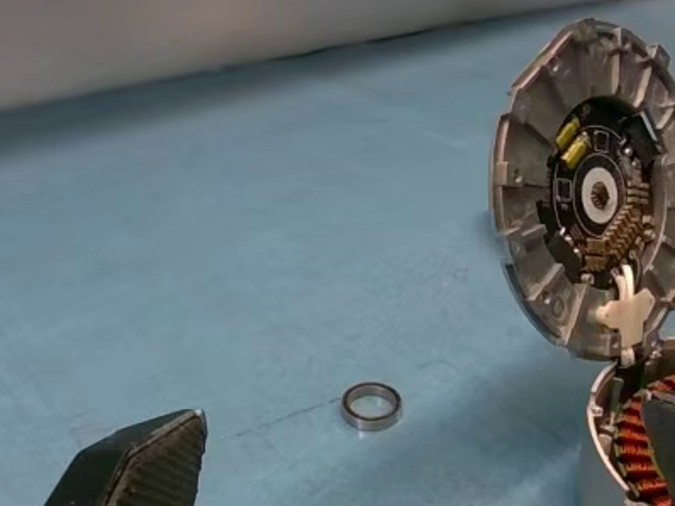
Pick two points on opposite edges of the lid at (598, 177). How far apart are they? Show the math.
Actual size ~ 9.1 cm
Edge pixels: (598, 21), (598, 357)
Size in pixels = 357 - 21 = 336 px
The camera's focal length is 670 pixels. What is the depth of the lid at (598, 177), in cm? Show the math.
Depth = focal length * actual size / size in pixels = 670 * 9.1 / 336 = 18.1 cm
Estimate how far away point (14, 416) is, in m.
0.231
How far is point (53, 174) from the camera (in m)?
0.421
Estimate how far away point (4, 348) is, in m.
0.266
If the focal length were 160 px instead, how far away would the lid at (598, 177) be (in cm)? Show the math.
Depth = focal length * actual size / size in pixels = 160 * 9.1 / 336 = 4.3 cm
